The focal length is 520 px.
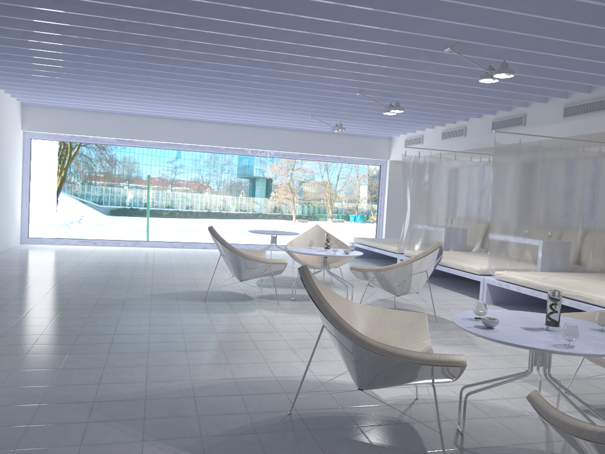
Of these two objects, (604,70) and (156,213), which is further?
(156,213)

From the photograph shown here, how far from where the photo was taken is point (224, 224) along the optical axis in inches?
471

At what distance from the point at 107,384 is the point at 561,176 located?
5.51 m

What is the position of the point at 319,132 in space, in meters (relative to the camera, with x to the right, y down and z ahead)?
(0.35, -1.91, 10.58)

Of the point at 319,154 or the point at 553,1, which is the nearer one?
the point at 553,1

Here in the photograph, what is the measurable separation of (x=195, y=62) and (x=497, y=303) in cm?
436

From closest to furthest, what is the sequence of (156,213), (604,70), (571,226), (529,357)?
(529,357), (604,70), (571,226), (156,213)

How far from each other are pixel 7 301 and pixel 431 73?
467 centimetres

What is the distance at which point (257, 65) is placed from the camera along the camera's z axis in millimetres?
5603

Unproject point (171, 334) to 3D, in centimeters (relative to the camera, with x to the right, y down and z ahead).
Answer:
(-100, 82, 398)

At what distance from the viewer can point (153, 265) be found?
25.2 feet

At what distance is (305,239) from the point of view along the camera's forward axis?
6.91 metres

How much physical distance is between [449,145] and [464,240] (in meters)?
1.62

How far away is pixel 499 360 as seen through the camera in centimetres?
380

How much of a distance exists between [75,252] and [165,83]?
3597 millimetres

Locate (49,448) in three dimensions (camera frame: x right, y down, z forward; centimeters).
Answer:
(-104, 91, 217)

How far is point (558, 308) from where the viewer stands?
2451mm

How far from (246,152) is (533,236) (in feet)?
19.3

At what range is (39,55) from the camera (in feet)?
18.6

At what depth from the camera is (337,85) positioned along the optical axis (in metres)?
6.23

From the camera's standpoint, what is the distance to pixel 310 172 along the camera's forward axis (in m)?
12.4

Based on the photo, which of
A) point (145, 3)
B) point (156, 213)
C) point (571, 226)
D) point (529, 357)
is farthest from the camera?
point (156, 213)

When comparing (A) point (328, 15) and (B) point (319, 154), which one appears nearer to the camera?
(A) point (328, 15)
